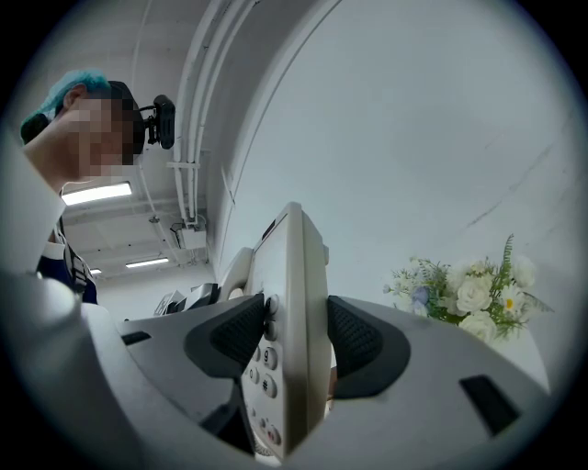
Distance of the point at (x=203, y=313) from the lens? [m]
0.060
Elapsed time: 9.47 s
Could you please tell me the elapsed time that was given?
9.47 seconds
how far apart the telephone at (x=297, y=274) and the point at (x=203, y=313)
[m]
0.061
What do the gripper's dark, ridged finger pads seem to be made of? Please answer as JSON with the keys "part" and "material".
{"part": "gripper finger pads", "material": "rubber or soft plastic"}
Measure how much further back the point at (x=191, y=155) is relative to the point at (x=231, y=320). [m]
1.180
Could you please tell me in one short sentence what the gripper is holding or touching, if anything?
The gripper is holding a pale, flat-sided device with round buttons, which looks like a telephone.
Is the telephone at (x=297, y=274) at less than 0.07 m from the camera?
Nope
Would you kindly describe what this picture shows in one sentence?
A fisheye view shows a gripper with dark ridged pads grasping a pale device with buttons, with a person in a blue-green hair cover and head-mounted gear on the left, white flowers on the right, and a white wall and ceiling pipes behind.
